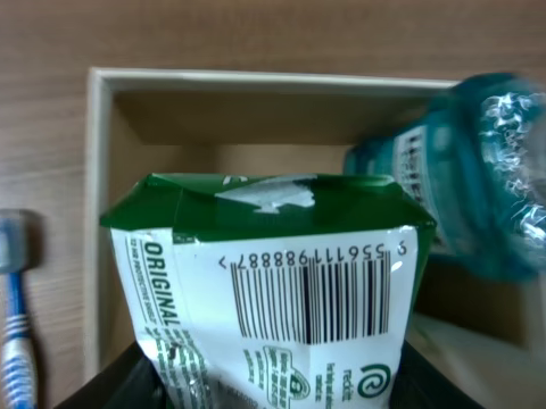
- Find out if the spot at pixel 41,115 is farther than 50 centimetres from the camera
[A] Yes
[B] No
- B
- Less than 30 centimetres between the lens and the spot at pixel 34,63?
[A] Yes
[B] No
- A
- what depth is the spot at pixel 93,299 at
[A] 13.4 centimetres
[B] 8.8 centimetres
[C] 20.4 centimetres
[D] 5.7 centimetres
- A
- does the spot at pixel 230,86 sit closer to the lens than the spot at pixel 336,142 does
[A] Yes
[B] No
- A
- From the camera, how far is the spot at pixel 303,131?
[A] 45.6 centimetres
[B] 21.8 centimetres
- B
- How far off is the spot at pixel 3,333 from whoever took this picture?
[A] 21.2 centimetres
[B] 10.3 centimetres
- A
